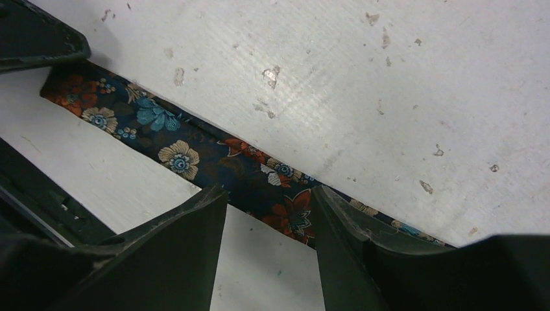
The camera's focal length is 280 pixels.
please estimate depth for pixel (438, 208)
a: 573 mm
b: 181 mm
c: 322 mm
b
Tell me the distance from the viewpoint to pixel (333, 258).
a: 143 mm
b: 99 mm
b
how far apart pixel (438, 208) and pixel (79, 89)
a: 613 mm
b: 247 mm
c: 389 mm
b
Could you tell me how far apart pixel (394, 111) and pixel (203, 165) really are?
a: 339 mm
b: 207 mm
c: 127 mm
c
